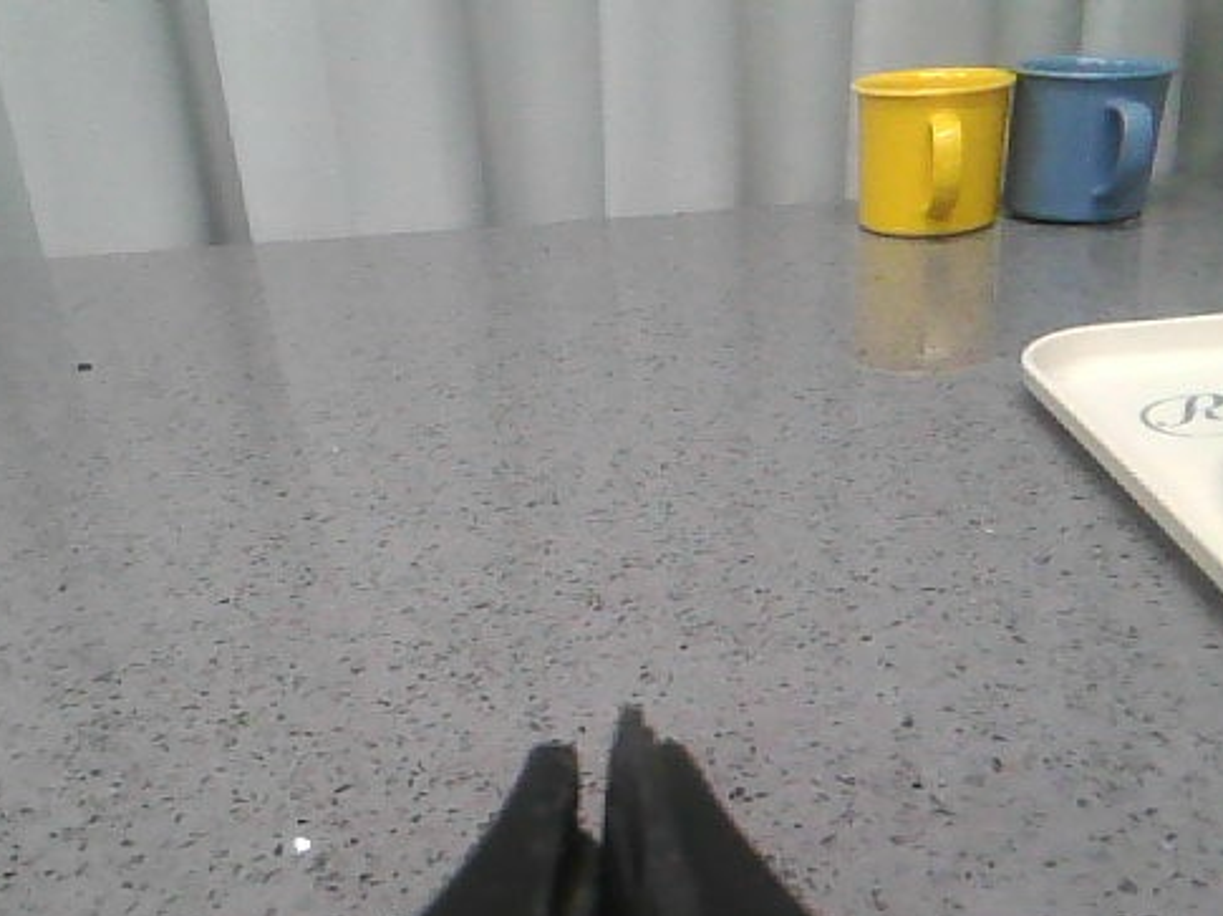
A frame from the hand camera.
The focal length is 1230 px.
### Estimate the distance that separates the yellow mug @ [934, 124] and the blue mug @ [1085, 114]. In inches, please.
2.8 in

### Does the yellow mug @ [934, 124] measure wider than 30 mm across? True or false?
True

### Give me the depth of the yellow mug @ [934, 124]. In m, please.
0.564 m

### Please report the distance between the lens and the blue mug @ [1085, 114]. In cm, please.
57.0 cm

